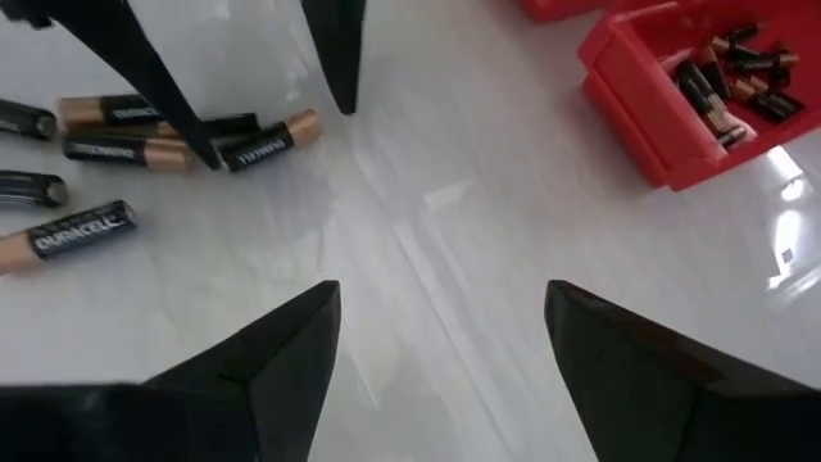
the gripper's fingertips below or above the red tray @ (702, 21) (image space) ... below
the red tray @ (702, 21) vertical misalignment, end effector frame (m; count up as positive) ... 0.087
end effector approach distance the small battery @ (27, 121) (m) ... 0.083
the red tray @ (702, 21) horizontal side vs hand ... right
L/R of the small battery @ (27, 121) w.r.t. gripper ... left
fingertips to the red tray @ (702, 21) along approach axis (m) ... 0.195
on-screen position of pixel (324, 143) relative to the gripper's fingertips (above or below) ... above
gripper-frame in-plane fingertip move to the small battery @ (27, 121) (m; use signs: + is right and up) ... (-0.172, 0.037)
